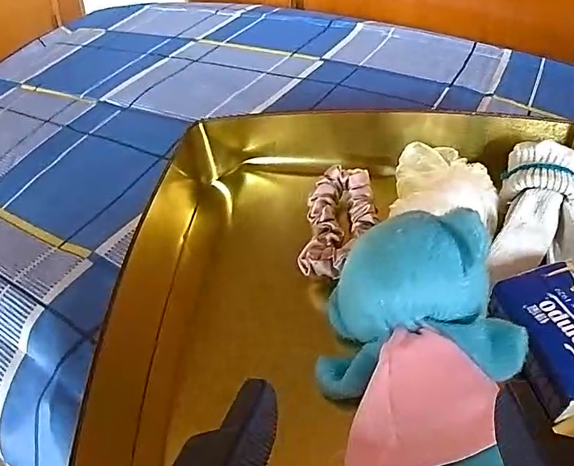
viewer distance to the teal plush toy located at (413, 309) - 7.5 inches
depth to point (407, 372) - 7.2 inches
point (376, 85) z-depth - 17.2 inches
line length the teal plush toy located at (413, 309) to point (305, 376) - 2.9 inches
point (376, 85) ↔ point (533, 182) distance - 8.5 inches
